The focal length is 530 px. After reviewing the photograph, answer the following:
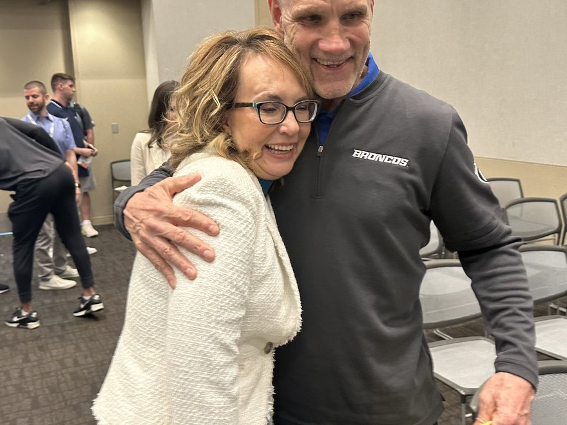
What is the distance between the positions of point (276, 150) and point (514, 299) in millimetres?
611

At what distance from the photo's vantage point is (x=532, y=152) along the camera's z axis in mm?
4844

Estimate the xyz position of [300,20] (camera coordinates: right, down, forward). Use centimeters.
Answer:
(4, -40, 109)

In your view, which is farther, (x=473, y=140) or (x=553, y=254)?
(x=473, y=140)

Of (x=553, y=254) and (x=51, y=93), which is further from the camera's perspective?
(x=51, y=93)

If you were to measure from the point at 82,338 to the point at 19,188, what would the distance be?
3.67 feet

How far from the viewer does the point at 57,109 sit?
212 inches

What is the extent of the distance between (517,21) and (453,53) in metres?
0.79

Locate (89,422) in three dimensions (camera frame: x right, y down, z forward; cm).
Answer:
(-101, 109, 281)

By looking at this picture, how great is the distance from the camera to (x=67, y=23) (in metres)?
6.54

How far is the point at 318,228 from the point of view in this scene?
1101mm

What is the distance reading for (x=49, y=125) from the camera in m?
4.88

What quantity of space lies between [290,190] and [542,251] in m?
2.13

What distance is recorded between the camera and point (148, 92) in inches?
274

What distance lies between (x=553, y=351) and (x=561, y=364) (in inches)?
38.7

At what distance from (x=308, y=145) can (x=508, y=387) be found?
627 millimetres

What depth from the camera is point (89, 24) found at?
21.5 feet

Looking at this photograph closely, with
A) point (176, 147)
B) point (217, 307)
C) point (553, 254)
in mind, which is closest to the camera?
point (217, 307)

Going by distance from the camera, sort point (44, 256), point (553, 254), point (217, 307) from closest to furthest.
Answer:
point (217, 307), point (553, 254), point (44, 256)

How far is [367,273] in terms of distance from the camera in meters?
1.11

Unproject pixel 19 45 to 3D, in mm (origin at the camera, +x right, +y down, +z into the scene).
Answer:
(-3165, -2007, 6346)

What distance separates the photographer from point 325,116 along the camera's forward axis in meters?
1.16
